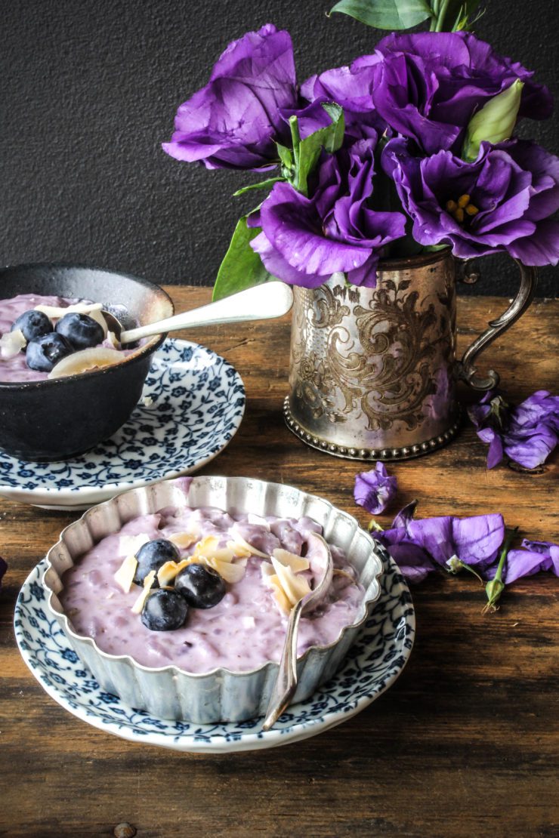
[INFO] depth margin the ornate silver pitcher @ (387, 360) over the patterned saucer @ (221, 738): 0.17 meters
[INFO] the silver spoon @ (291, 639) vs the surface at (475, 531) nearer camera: the silver spoon @ (291, 639)
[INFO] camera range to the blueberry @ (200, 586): 0.52 meters
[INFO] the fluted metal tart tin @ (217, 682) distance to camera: 0.48 meters
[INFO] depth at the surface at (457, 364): 0.69 meters
